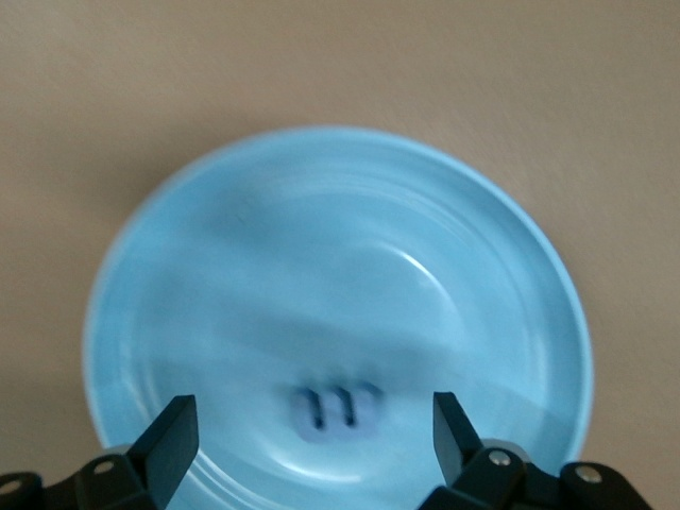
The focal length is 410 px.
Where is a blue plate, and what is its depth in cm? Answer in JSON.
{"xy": [510, 298], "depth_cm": 16.3}
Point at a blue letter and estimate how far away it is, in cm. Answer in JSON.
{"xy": [338, 407], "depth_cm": 18.0}
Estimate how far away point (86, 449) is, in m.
0.197
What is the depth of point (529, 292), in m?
0.157
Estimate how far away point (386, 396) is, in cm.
17.9
